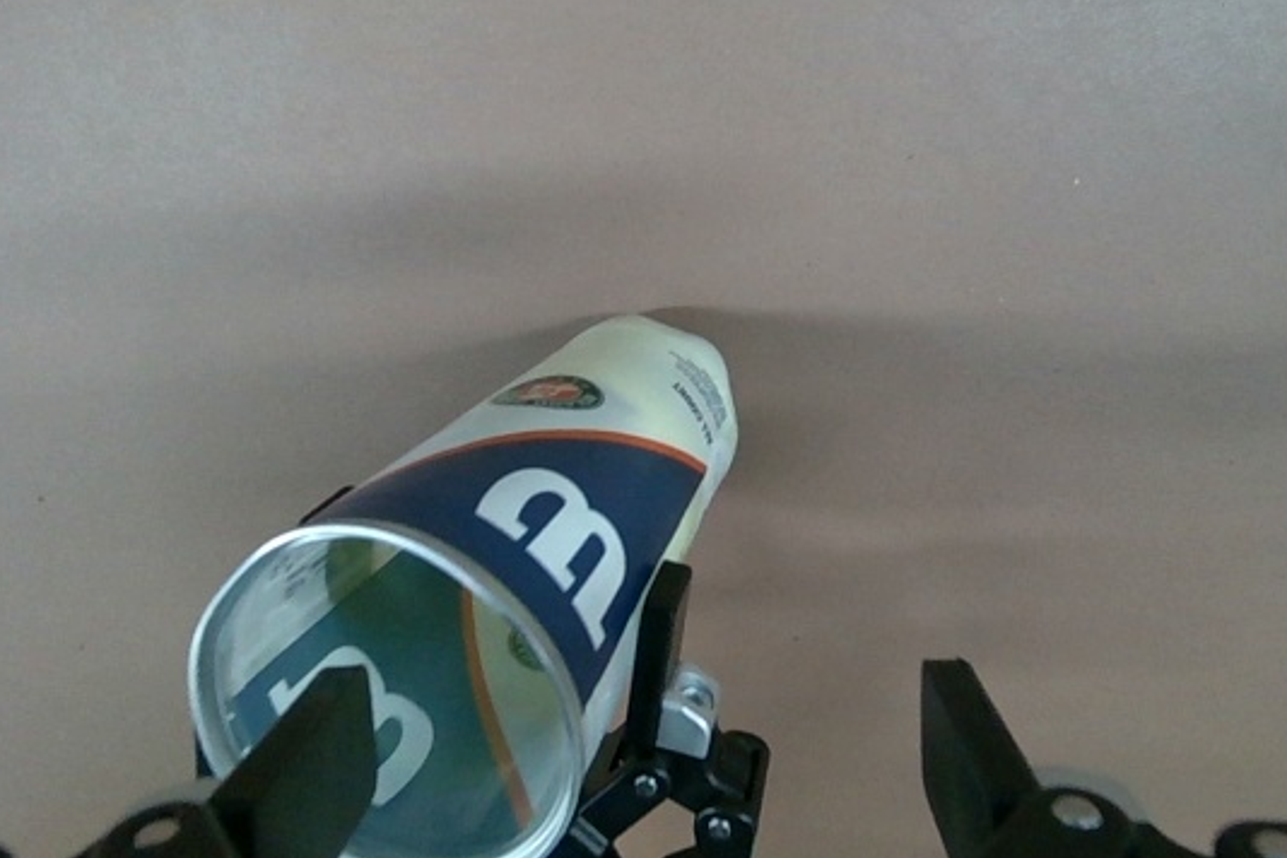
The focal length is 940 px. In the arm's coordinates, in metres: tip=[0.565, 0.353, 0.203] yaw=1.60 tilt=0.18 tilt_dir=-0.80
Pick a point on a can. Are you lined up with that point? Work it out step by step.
Can: pixel (480, 574)
Going straight down, the gripper lands at: (746, 368)
Gap right in the image ~ -0.031 m
Gap up in the image ~ 0.016 m, ignoring height (the point only appears below the landing spot because of the viewpoint)
Image right, in the arm's axes = (cos(yaw), sin(yaw)) = (cos(1.60), sin(1.60)) = (-0.029, 1.000)
Image up, in the arm's axes = (-sin(yaw), cos(yaw)) = (-1.000, -0.029)
Move = gap right * image right + gap up * image up = -0.031 * (-0.029, 1.000) + 0.016 * (-1.000, -0.029) = (-0.015, -0.031) m
Goal = tip + move = (0.565, 0.353) + (-0.015, -0.031) = (0.550, 0.322) m
Distance to move = sqrt((-0.015)**2 + (-0.031)**2) = 0.034 m
Lined up (within 0.02 m)? 0.034 >= 0.02, so no
